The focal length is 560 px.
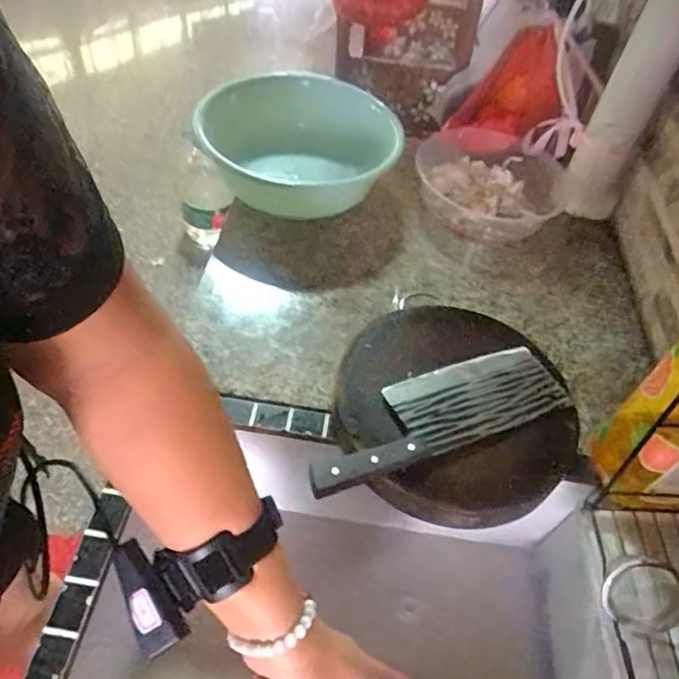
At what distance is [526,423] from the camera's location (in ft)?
1.946

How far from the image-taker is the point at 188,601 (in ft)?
1.152

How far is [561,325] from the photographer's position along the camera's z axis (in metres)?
0.752

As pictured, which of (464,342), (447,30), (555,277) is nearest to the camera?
(464,342)

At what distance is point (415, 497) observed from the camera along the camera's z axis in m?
0.535

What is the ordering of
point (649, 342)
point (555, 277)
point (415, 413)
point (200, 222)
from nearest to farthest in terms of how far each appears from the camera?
1. point (415, 413)
2. point (649, 342)
3. point (555, 277)
4. point (200, 222)

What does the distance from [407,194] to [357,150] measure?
105 millimetres

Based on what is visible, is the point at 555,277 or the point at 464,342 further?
the point at 555,277

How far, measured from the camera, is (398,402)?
0.582 metres

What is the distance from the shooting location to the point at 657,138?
0.763m

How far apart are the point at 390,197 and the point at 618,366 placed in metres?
0.411

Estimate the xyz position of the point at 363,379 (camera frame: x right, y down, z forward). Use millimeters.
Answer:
(26, 42, 600)

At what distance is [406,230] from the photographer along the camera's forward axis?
0.834 metres

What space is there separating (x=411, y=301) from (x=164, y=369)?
433 millimetres

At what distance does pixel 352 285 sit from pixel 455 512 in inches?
13.17

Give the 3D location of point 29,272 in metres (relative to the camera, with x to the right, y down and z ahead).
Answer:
(-0.135, -0.029, 0.242)

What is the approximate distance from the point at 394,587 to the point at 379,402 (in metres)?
0.272

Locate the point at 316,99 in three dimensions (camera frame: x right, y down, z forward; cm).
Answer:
(-3.6, -37.4, 87.8)

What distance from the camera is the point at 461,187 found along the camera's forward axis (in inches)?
35.13

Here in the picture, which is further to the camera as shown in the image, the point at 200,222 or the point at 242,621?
the point at 200,222

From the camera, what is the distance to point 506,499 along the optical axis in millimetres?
527

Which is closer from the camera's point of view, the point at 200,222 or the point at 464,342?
the point at 464,342

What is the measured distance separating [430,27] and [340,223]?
81.2 centimetres
